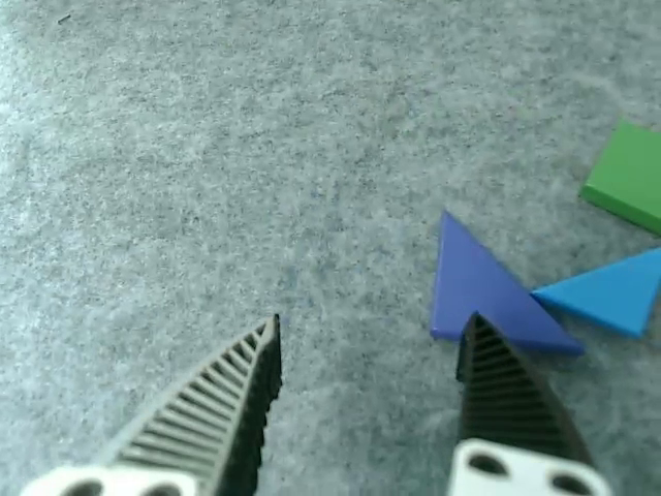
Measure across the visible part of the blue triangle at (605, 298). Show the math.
Real size ≈ 1.9 cm
Edge pixels: (595, 268), (616, 331)
Size in the image = √((616 - 595)² + (331 - 268)²) = 66 px
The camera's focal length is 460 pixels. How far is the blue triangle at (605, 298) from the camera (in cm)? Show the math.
Depth = focal length × real size / size in the image = 460 × 1.9 / 66 = 13.2 cm
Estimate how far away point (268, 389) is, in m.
0.11
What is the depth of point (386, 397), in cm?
14.7
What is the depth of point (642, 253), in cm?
13.9
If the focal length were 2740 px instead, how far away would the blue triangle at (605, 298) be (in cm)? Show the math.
Depth = focal length × real size / size in the image = 2740 × 1.9 / 66 = 78.9 cm
